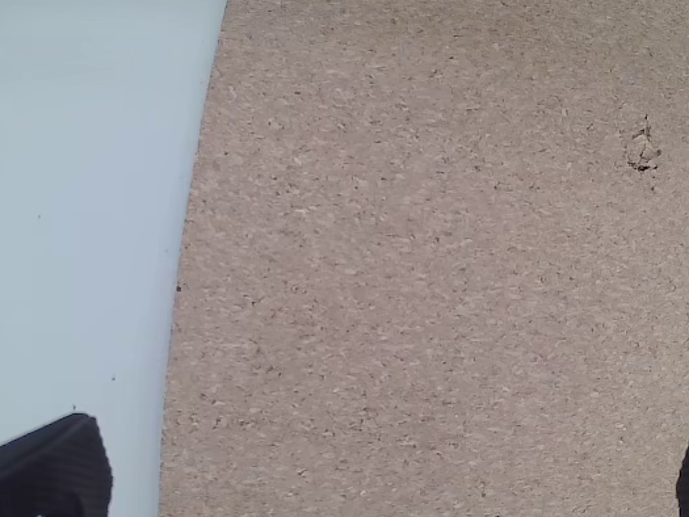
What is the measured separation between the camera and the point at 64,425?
0.086 meters

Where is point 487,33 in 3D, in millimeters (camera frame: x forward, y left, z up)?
(188, -38, 62)

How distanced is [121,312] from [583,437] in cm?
12.7

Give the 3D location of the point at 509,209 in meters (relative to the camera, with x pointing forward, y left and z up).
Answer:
(0.184, -0.043, 0.013)

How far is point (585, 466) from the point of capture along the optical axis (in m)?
0.180

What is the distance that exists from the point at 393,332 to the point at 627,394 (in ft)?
0.221

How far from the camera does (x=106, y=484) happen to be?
0.313 feet

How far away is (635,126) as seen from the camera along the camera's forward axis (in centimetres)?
18.9

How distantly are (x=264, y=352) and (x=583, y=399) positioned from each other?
0.277 feet

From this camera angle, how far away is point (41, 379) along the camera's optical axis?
0.581 ft

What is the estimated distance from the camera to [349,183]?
0.182 m

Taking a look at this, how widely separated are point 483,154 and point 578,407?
0.072m

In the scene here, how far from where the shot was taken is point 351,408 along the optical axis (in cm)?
17.8

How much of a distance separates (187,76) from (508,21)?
0.089 metres

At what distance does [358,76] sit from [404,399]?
8.4 centimetres

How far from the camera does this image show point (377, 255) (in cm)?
18.1

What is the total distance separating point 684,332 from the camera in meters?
0.185

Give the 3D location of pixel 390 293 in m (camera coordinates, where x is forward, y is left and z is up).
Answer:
(0.181, -0.011, -0.009)
